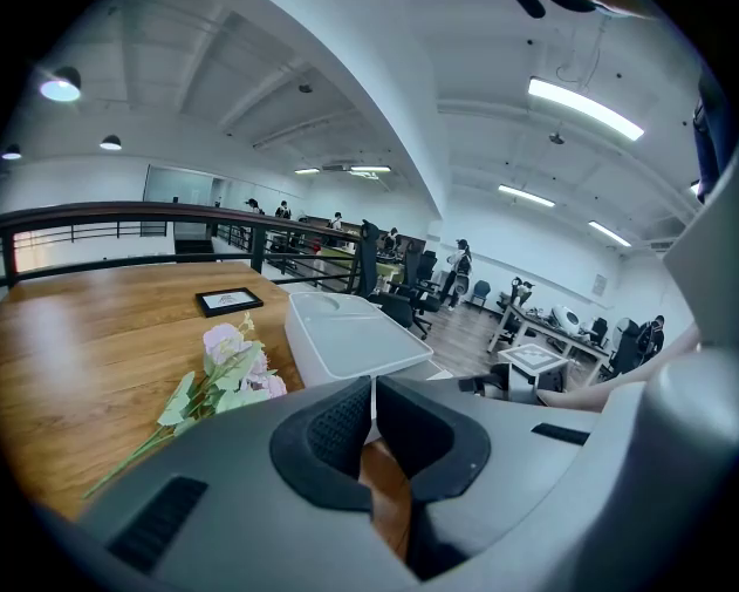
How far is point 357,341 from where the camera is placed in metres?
0.27

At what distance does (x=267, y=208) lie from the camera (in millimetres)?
4870

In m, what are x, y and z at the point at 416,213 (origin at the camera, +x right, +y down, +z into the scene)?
(1.304, -2.301, 4.601)

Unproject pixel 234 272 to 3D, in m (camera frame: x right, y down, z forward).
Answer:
(-0.526, -0.091, 0.596)

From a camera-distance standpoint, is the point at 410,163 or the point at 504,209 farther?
the point at 504,209

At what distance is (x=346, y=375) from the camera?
0.20 m

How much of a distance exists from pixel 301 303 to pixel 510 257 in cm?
528.2

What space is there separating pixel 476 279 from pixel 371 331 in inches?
194.83

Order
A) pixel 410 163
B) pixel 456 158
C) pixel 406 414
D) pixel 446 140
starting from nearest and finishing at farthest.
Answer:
pixel 406 414 → pixel 410 163 → pixel 446 140 → pixel 456 158

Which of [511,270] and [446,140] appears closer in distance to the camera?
[446,140]

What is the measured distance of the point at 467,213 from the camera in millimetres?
4170

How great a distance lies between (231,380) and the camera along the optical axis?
0.14 m

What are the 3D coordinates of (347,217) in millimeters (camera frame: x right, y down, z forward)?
(-705, -2474, 5284)

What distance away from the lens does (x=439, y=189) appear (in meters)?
3.23

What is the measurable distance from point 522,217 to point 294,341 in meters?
5.70

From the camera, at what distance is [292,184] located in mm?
5086

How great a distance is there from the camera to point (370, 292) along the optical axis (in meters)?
1.57

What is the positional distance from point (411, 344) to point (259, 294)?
0.46 metres

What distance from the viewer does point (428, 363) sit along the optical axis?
28.8 centimetres

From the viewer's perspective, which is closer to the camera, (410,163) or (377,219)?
(410,163)

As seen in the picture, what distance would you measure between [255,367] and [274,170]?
6716 mm

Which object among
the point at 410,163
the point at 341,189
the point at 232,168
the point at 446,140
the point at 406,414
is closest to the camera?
the point at 406,414

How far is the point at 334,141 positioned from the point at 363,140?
79.0 centimetres
